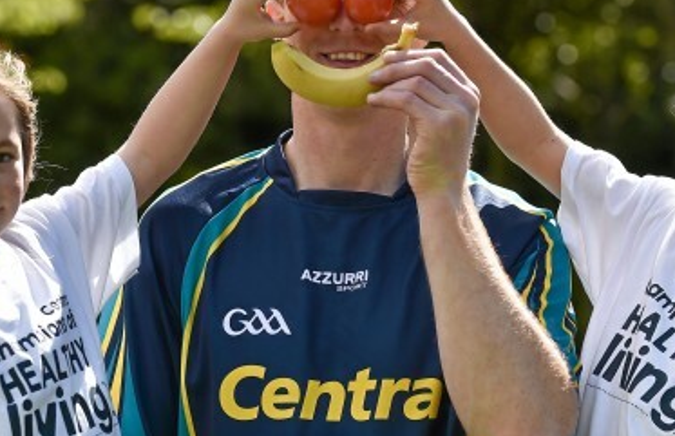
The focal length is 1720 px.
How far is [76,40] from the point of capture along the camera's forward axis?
33.6 meters

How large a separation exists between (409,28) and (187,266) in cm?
79

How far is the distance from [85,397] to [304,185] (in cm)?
72

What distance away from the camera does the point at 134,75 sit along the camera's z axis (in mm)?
32297

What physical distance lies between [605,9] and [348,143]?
24.8 m

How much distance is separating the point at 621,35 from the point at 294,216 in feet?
82.1

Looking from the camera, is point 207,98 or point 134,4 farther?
point 134,4

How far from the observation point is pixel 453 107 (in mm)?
3595

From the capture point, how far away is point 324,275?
397cm

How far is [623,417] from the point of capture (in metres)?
4.01

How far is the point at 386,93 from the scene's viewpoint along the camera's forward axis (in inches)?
141

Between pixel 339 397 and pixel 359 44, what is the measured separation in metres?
0.81

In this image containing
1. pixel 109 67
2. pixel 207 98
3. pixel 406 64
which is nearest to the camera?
pixel 406 64

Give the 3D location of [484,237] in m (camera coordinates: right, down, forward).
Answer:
(0.31, 0.04, 3.65)

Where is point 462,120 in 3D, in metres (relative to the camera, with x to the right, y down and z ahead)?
(0.26, -0.20, 3.60)

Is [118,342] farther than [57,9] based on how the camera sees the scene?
No

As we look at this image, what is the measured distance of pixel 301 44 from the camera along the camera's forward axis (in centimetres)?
400

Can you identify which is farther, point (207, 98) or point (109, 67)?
point (109, 67)

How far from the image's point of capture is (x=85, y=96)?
33.0m

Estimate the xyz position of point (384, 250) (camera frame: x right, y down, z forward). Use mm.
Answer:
(109, 75, 3972)

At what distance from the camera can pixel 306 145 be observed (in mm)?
4086

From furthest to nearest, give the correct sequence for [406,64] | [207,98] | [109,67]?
[109,67], [207,98], [406,64]

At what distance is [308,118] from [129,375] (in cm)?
74
